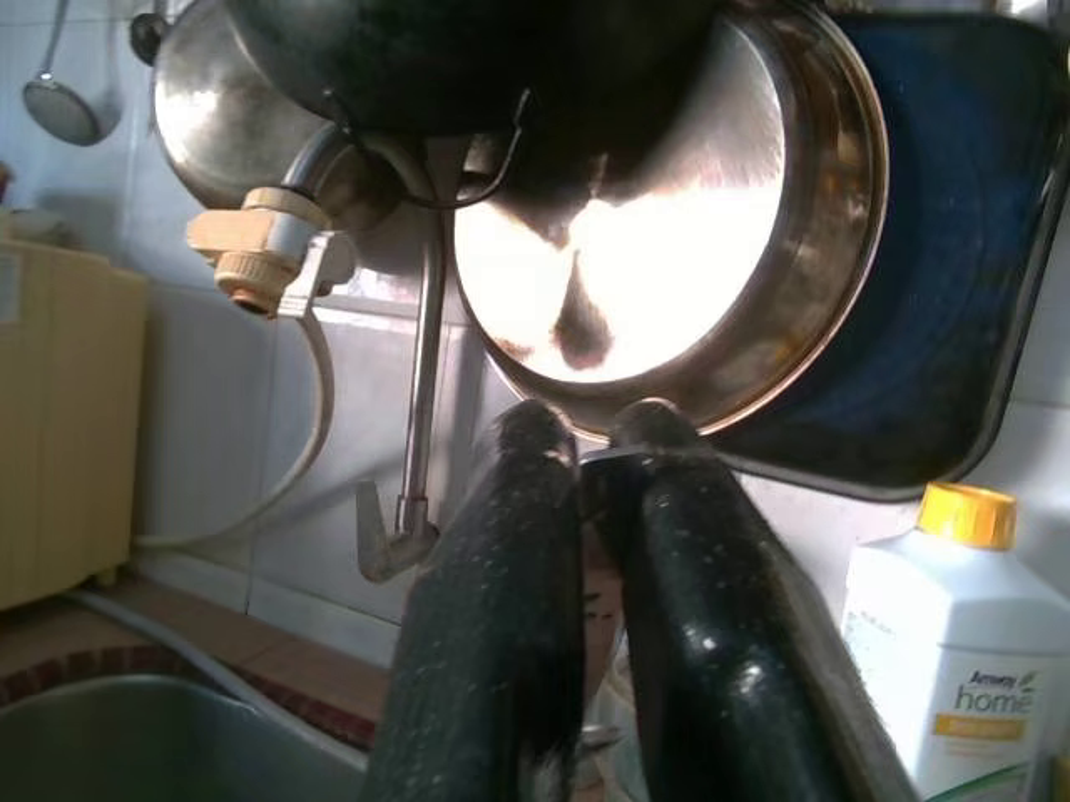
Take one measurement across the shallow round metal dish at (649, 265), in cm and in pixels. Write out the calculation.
Real size: about 24.4 cm
Endpoints: (493, 358), (883, 127)
Apparent size = sqrt((883 - 493)^2 + (358 - 127)^2) = 453 px
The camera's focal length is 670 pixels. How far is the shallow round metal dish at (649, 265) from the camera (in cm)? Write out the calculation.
Distance from the camera = focal length * real size / apparent size = 670 * 24.4 / 453 = 36.1 cm
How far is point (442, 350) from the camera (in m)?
0.492
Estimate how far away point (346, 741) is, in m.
0.435
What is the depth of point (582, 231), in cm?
37.9
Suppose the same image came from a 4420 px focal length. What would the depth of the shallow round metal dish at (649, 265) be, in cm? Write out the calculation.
Distance from the camera = focal length * real size / apparent size = 4420 * 24.4 / 453 = 238.1 cm
